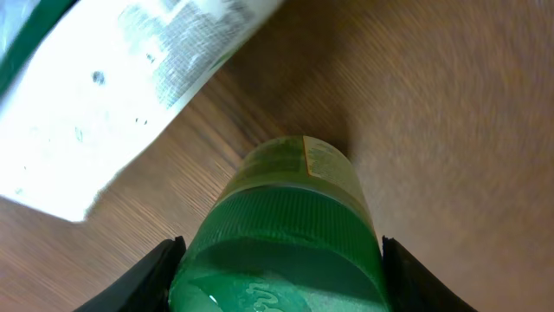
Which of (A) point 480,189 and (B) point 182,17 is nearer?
(B) point 182,17

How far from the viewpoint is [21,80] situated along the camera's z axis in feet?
0.41

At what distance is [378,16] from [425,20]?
0.02 meters

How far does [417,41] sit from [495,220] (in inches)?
4.73

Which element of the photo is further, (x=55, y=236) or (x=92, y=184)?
(x=55, y=236)

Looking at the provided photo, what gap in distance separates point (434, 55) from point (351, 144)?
0.207 ft

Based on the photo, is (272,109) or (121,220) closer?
(272,109)

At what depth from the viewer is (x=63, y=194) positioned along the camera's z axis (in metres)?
0.16

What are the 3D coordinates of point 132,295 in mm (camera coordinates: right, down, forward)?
(-32, 32, 62)

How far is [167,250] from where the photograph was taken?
0.08 m

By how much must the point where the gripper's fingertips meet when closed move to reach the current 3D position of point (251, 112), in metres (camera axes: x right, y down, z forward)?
(-0.013, -0.059, 0.065)

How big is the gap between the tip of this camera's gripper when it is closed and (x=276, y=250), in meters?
0.03

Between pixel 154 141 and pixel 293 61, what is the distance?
94mm

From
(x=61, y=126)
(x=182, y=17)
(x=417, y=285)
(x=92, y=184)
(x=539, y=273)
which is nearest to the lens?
(x=417, y=285)

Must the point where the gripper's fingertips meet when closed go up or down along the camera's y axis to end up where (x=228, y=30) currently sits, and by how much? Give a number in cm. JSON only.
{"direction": "up", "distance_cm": 8.4}

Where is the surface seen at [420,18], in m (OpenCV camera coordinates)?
(0.074, -0.069, 0.142)

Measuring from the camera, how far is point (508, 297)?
0.614 feet

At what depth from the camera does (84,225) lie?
0.19 m

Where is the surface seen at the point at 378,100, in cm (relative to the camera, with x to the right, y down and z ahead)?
(5.8, -3.0, 15.5)

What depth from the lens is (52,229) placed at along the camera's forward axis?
0.624ft

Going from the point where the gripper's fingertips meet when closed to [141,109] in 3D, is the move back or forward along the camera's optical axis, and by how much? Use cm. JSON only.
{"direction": "forward", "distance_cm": 3.2}

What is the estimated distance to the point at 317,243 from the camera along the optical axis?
0.07 metres

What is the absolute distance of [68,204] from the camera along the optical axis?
16.5 centimetres

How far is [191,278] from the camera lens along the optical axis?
72mm

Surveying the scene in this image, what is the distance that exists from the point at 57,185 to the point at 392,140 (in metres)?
0.19

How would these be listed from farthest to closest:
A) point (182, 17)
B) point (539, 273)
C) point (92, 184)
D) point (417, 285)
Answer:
point (539, 273)
point (92, 184)
point (182, 17)
point (417, 285)
